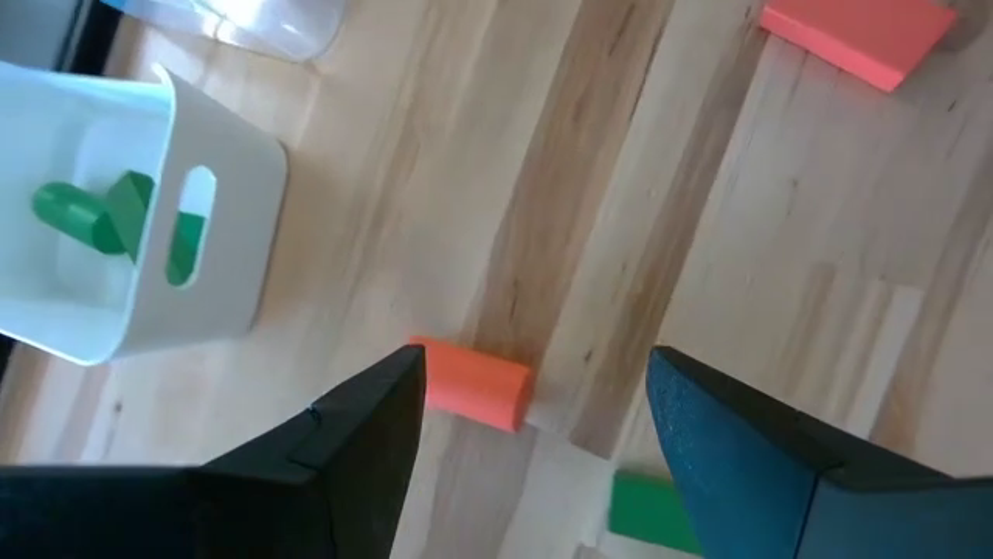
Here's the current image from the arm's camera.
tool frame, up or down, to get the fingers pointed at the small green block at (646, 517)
Down
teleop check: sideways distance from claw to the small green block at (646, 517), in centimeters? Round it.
Right: 5 cm
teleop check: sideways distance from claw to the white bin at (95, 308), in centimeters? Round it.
Left: 28 cm
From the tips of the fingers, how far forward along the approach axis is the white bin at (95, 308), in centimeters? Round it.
20 cm
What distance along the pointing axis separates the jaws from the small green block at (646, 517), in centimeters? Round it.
7 cm
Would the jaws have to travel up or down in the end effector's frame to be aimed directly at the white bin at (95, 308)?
Down
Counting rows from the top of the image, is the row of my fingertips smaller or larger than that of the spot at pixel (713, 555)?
Smaller
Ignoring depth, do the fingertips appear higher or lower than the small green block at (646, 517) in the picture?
Higher
